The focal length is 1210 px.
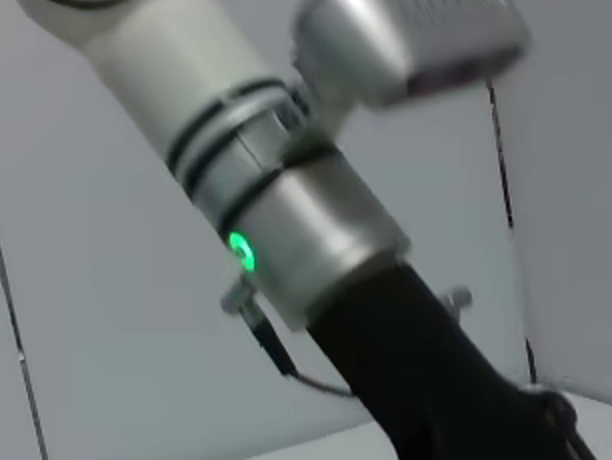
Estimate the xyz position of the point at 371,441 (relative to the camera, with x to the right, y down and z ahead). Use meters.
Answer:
(0.050, 0.163, 0.928)

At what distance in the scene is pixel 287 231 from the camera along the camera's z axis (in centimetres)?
43.7

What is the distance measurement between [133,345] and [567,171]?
351 millimetres

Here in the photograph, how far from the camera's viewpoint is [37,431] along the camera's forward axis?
894 mm

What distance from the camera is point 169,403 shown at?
926mm

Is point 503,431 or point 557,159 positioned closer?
point 503,431

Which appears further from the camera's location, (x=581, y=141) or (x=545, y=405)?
(x=581, y=141)

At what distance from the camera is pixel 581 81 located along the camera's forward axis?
2.854 feet

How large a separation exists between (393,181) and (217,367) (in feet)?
0.67

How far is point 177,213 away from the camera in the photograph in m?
0.92

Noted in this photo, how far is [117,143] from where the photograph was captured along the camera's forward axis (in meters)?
0.90

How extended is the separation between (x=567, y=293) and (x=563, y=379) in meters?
0.08

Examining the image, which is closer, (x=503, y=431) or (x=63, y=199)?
(x=503, y=431)

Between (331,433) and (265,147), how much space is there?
560 millimetres

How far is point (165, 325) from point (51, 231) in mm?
112

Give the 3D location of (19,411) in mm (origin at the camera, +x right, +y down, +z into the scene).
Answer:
(-213, 134, 889)

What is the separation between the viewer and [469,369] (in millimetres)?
418

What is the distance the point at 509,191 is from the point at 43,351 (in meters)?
0.40

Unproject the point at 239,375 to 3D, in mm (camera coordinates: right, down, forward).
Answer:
(-53, 114, 943)

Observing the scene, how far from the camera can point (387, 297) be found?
42.7 cm

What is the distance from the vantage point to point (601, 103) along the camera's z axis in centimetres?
85.2
